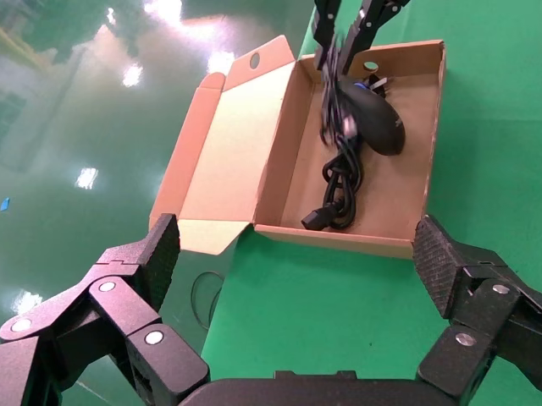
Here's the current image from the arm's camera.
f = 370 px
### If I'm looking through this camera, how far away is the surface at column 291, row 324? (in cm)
42.3 cm

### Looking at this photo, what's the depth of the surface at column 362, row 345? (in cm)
38.1 cm

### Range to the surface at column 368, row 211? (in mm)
424 mm

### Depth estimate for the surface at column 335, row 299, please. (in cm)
41.0 cm

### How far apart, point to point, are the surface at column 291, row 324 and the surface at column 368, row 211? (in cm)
15.8 cm

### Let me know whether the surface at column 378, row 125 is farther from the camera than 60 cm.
no

